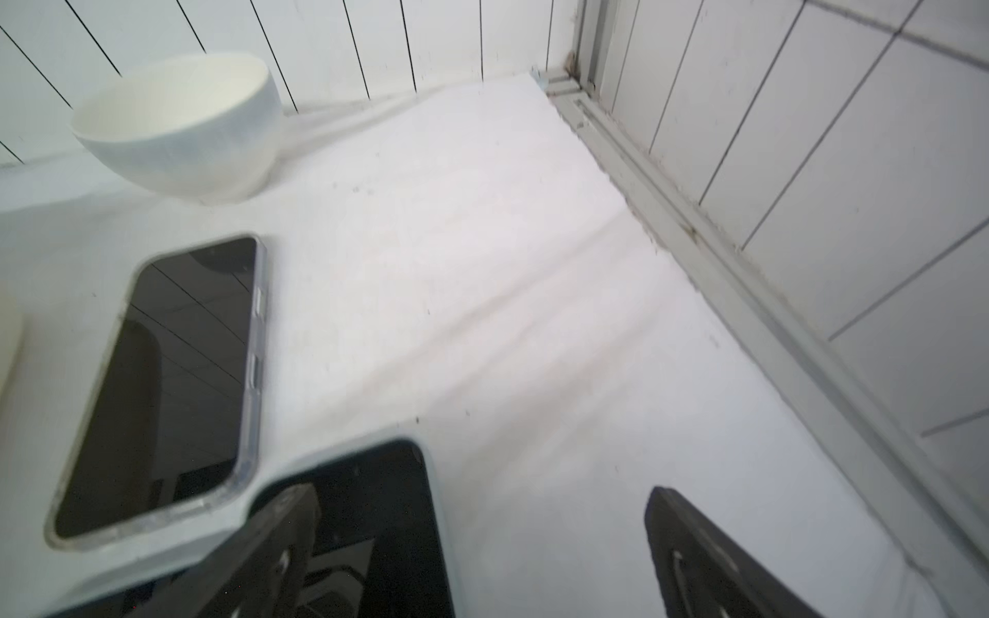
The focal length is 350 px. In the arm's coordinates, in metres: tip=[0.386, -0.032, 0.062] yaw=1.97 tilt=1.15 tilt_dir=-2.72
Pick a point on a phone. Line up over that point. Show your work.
Phone: at (166, 451)
Where the gripper would land: (488, 536)
Gap right in the image ≈ -0.141 m
Gap up in the image ≈ 0.028 m
Image right, in the arm's axes = (cos(yaw), sin(yaw)) = (cos(1.97), sin(1.97)) = (-0.389, 0.921)
Image up, in the arm's axes = (-sin(yaw), cos(yaw)) = (-0.921, -0.389)
Move = gap right · image right + gap up · image up = -0.141 · (-0.389, 0.921) + 0.028 · (-0.921, -0.389) = (0.029, -0.141) m
New position = tip + move = (0.386, -0.032) + (0.029, -0.141) = (0.415, -0.173) m
Length of the move = √(0.029² + (-0.141)²) = 0.144 m
Lined up before moving (within 0.02 m)? 0.144 ≥ 0.02, so no
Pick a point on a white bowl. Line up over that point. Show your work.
White bowl: at (201, 153)
Where the gripper would land: (488, 536)
Gap right in the image ≈ -0.176 m
Gap up in the image ≈ 0.182 m
Image right, in the arm's axes = (cos(yaw), sin(yaw)) = (cos(1.97), sin(1.97)) = (-0.389, 0.921)
Image up, in the arm's axes = (-sin(yaw), cos(yaw)) = (-0.921, -0.389)
Move = gap right · image right + gap up · image up = -0.176 · (-0.389, 0.921) + 0.182 · (-0.921, -0.389) = (-0.099, -0.233) m
New position = tip + move = (0.386, -0.032) + (-0.099, -0.233) = (0.287, -0.265) m
Length of the move = √((-0.099)² + (-0.233)²) = 0.253 m
Lined up before moving (within 0.02 m)? 0.253 ≥ 0.02, so no
